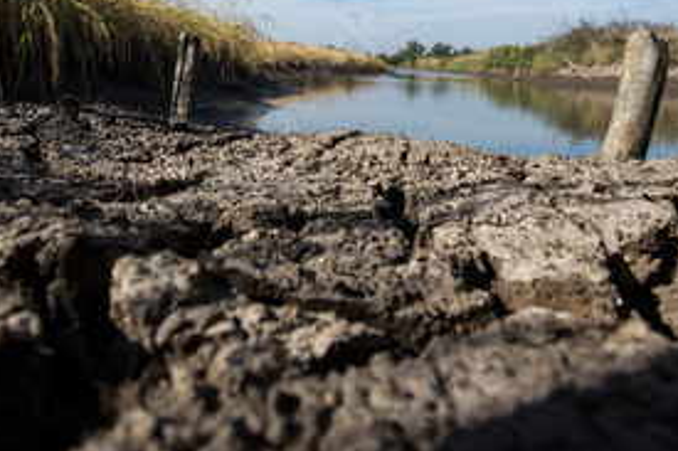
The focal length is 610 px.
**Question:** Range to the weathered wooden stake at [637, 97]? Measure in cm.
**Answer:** 187 cm.

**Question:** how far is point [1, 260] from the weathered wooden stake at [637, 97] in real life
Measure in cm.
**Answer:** 182 cm.

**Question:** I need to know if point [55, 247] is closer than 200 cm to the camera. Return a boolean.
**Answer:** True

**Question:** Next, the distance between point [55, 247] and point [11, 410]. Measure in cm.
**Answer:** 29 cm.

